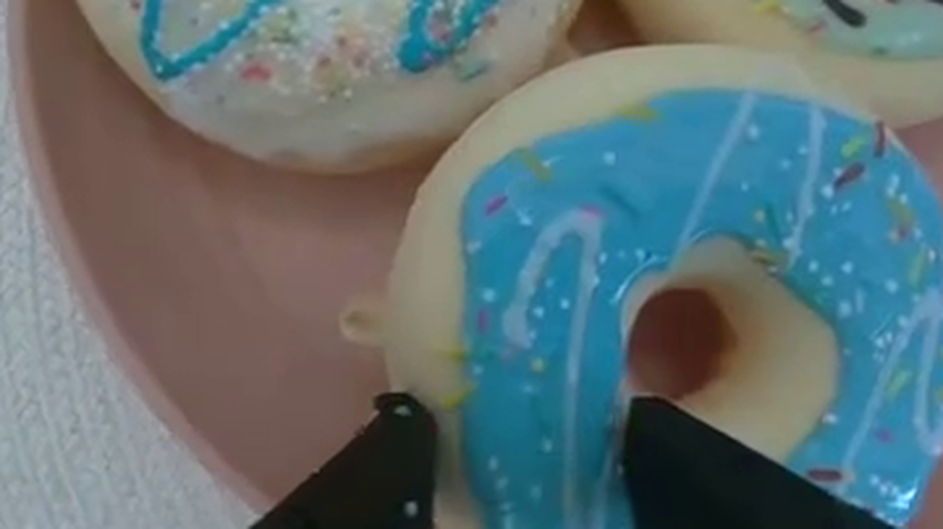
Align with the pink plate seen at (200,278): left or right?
left
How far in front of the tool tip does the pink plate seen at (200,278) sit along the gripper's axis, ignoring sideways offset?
roughly 0.025 metres
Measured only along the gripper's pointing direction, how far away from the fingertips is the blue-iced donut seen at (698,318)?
roughly 0.024 metres
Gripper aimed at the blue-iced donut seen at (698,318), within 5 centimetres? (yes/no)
yes
